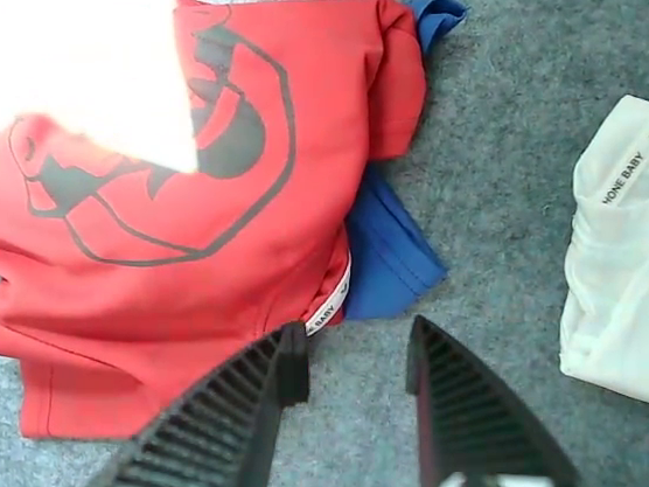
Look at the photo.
Operator: What's the distance to the surface at <548, 377> from the camera position? Round it.
Robot: 10 inches
Operator: distance from camera to the red shirt at <199, 319>? Round it.
Robot: 9 inches
Operator: ok so the surface at <74, 25> and the surface at <204, 12>, which one is further away from the camera in this shot
Robot: the surface at <74, 25>
Operator: How much distance separates the camera from the surface at <128, 104>? Round it.
Robot: 9 inches
Operator: What distance is the surface at <326, 223> from the camera at? Round it.
Robot: 9 inches
Operator: How far do you reckon the surface at <326, 223> is from the red shirt at <199, 319>? Round it.
Robot: 3 inches
Operator: Give me the range from the camera to the surface at <391, 228>. Round it.
Robot: 10 inches
